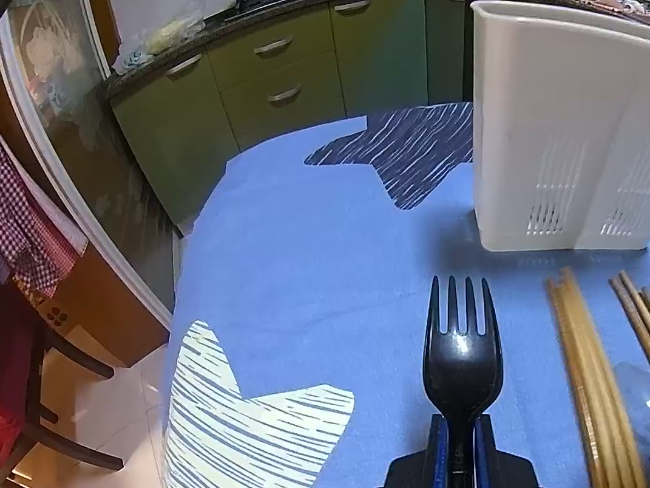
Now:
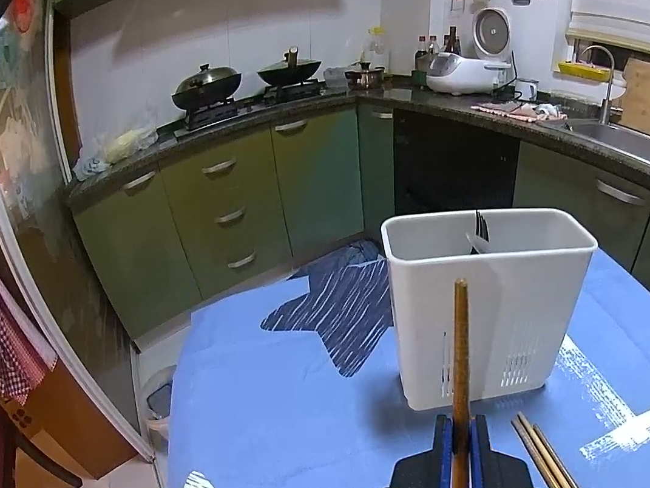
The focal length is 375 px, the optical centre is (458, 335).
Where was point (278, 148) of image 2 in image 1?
[337, 27]
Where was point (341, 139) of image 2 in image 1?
[407, 21]
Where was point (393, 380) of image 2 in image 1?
[464, 215]
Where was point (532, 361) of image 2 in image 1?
[647, 203]
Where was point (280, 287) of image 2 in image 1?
[332, 125]
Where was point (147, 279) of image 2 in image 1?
[192, 162]
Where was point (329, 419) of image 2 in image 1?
[377, 255]
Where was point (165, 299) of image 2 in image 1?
[211, 181]
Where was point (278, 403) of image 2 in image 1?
[314, 238]
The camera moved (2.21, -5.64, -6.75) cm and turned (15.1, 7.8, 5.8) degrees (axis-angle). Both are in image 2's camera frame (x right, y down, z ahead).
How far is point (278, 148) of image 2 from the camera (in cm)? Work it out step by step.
Match in image 1: (337, 27)
Lens distortion: too large to triangulate
Estimated depth ≈ 123.7 cm
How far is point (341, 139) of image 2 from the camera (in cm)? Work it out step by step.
Match in image 1: (407, 21)
Lens distortion: too large to triangulate
Estimated depth ≈ 141.4 cm
